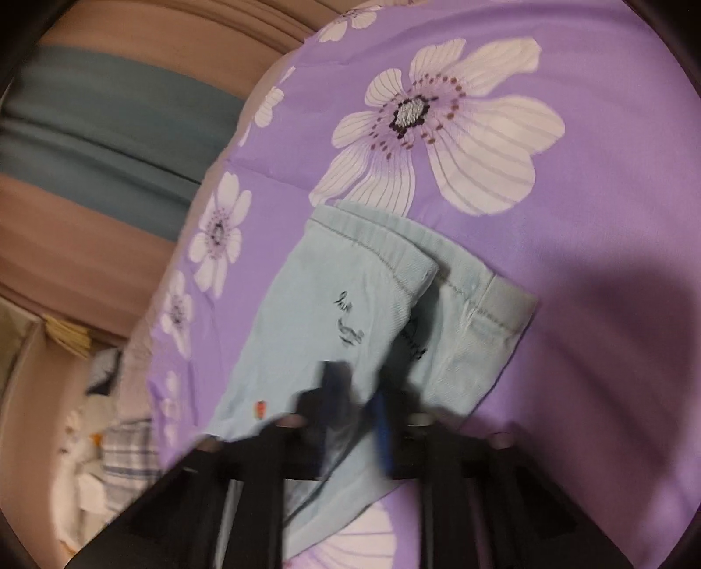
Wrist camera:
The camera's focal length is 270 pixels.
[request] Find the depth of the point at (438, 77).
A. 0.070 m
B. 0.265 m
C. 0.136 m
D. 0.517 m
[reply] C. 0.136 m
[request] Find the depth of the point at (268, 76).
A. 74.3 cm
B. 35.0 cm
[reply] A. 74.3 cm
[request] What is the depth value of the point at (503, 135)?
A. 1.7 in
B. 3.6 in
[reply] B. 3.6 in
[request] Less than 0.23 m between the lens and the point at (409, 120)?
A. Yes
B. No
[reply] A. Yes
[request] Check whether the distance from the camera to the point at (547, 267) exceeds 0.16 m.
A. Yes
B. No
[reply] B. No
